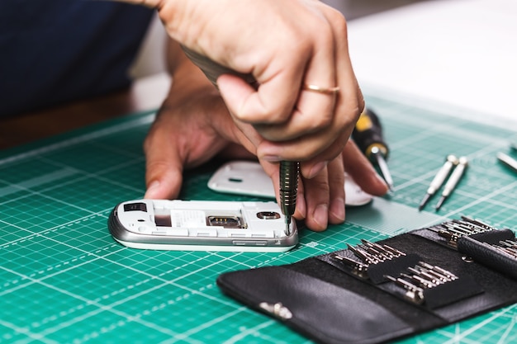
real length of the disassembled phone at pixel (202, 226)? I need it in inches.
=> approx. 4.6 in
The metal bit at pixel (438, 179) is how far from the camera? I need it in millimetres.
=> approx. 924 mm
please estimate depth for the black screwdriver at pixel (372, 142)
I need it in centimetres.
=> approx. 97.0 cm
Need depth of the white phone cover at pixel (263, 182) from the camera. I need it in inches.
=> approx. 35.2 in
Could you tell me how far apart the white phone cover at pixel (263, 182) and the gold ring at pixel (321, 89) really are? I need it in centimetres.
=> approx. 18.2 cm
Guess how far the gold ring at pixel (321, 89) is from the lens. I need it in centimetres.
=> approx. 72.3 cm
